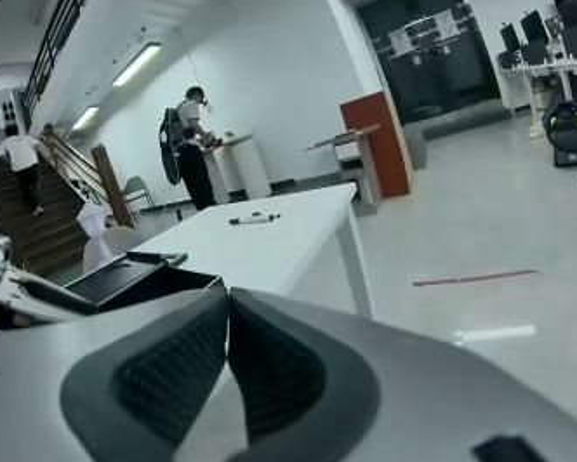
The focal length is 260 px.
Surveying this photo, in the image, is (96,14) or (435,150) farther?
(435,150)

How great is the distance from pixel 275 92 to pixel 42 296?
3039mm

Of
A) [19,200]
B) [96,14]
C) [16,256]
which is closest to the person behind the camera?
[96,14]

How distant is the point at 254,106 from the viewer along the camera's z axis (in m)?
2.94

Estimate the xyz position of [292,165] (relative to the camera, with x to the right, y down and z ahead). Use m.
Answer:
(0.067, -0.771, 3.114)

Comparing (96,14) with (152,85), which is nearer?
(96,14)

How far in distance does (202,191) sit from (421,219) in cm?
219.7

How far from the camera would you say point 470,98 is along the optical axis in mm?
3820

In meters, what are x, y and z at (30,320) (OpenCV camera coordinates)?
(-0.205, 0.091, 0.158)

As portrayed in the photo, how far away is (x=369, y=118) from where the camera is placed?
7.896 ft

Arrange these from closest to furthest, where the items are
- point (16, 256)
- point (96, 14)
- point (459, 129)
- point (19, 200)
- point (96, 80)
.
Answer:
point (96, 14)
point (16, 256)
point (19, 200)
point (96, 80)
point (459, 129)

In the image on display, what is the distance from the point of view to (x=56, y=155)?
360.0cm

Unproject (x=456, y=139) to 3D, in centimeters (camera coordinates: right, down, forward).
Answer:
(258.5, -122.0, 363.2)

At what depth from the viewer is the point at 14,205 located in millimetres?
2728

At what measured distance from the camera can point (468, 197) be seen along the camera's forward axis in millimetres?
2088

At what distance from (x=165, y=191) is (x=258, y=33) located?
3.13m

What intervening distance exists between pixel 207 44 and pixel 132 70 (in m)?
1.18

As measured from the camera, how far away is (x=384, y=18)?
362.0 cm

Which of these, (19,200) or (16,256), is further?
(19,200)

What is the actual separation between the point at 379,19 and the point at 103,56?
15.341ft

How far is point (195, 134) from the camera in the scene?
2.68 m

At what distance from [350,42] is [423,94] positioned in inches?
96.80

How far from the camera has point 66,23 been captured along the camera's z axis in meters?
2.11
